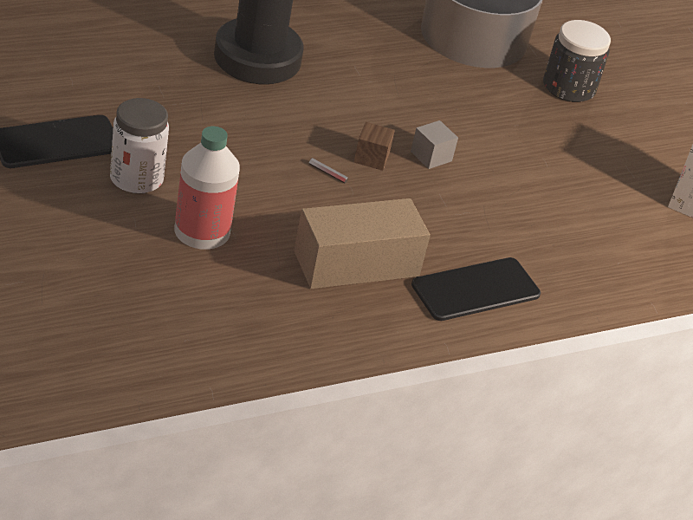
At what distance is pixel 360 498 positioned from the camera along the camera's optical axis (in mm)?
1608

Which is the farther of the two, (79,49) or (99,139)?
(79,49)

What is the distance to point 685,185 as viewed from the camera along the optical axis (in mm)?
2037

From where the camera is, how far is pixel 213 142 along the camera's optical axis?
1772 mm

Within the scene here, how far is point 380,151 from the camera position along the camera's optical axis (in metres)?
2.009

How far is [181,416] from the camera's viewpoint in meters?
1.426

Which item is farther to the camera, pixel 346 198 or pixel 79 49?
pixel 79 49

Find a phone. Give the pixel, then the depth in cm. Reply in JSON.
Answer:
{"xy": [476, 289], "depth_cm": 187.1}

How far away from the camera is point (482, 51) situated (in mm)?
2230

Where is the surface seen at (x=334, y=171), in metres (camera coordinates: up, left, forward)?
(0.117, 0.015, 1.999)

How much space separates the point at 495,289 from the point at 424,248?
10.7cm

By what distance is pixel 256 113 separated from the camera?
81.78 inches

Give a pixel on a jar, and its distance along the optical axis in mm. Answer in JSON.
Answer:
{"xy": [577, 61], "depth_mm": 2167}

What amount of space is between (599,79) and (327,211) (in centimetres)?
57.8

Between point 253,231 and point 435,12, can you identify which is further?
point 435,12

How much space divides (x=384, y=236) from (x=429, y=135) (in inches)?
10.33

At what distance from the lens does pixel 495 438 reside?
1.630 metres

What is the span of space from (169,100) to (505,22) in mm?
505

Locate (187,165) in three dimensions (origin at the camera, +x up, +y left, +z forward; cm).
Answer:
(11.2, 18.8, 179.6)
